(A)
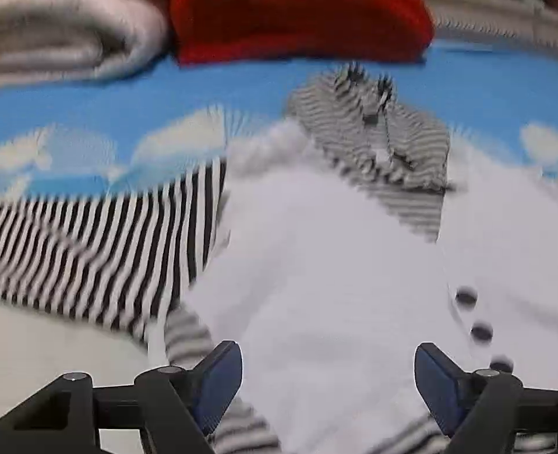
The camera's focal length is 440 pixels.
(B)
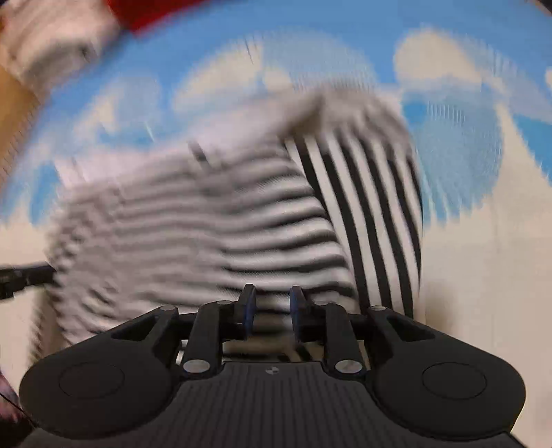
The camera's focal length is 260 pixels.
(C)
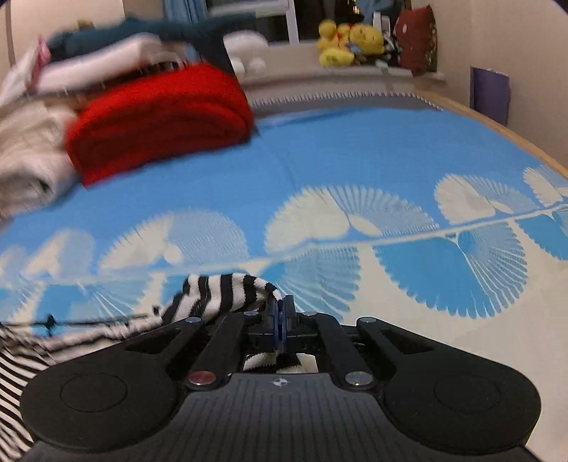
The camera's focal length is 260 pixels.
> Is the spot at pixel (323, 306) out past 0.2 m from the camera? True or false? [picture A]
True.
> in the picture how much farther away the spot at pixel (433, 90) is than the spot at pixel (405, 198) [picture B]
0.030 m.
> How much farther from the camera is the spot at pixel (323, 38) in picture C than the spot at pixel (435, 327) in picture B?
0.915 m.
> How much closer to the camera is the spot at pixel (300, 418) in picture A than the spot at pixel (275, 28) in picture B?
0.049 m.
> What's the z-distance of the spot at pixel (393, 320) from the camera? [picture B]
0.081 m.
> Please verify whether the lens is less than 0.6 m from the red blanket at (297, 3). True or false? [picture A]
False.
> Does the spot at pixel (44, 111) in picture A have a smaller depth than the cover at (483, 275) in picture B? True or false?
False.
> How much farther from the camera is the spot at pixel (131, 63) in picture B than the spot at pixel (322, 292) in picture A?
0.058 m.
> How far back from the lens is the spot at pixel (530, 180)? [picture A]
0.538 m.
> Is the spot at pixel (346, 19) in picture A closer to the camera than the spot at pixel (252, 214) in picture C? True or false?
False.
